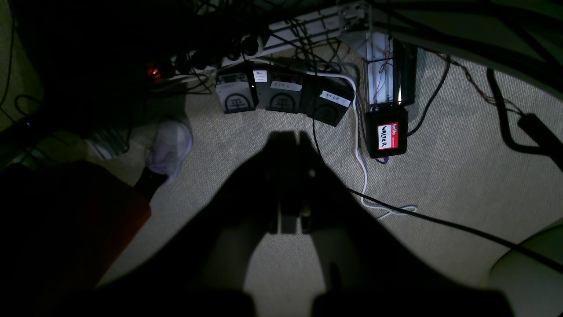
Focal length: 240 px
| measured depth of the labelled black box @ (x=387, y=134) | 66.1 cm |
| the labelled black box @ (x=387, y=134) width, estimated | 11.0 cm |
